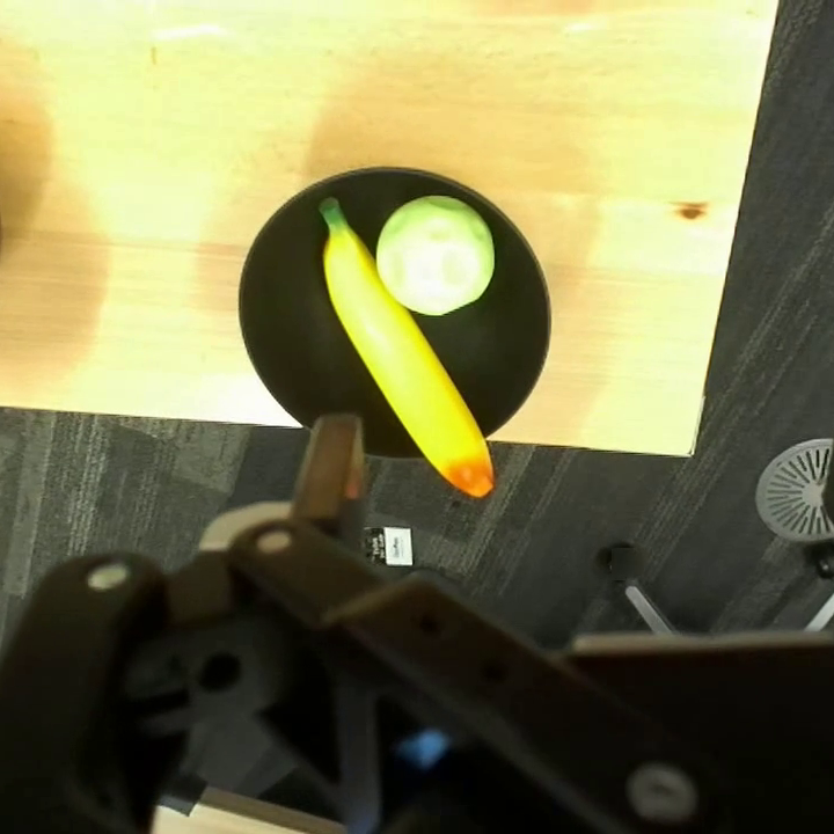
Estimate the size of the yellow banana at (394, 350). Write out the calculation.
Real size: about 17.1 cm
Edge pixels: (327, 242), (484, 495)
Apparent size = sqrt((484 - 327)^2 + (495 - 242)^2) = 298 px
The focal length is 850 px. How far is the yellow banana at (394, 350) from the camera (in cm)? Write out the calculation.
Distance from the camera = focal length * real size / apparent size = 850 * 17.1 / 298 = 48.8 cm
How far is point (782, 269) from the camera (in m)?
1.430
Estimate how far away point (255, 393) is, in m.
0.571
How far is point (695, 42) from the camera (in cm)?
45.5
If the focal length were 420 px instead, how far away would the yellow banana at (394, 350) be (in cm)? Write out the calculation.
Distance from the camera = focal length * real size / apparent size = 420 * 17.1 / 298 = 24.1 cm
